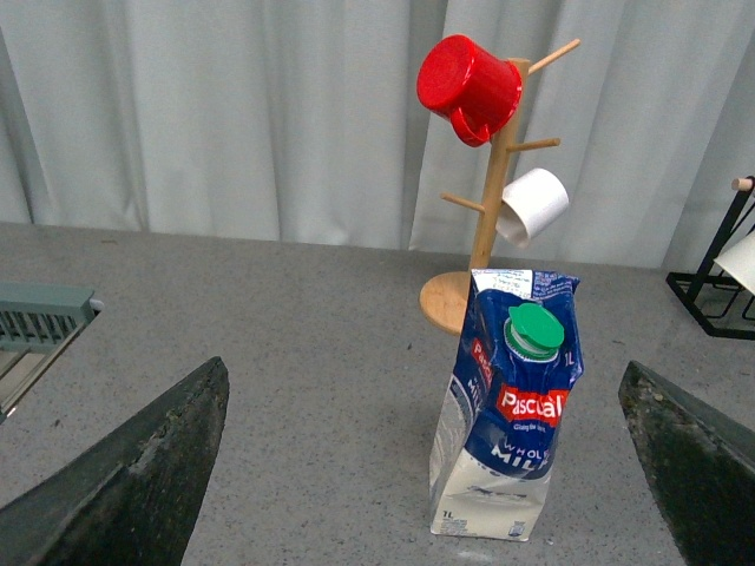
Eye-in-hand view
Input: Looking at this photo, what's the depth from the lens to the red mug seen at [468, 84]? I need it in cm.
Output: 39.1 cm.
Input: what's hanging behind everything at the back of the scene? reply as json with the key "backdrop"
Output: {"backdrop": "pale curtain"}
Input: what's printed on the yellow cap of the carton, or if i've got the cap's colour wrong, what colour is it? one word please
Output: green
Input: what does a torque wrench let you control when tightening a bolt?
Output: how tight it gets (the torque)
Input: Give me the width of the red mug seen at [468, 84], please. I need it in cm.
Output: 9.3 cm.
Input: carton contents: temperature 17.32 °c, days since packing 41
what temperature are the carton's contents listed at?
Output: 17.32 °c
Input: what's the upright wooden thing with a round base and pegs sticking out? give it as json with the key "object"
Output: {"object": "mug tree"}
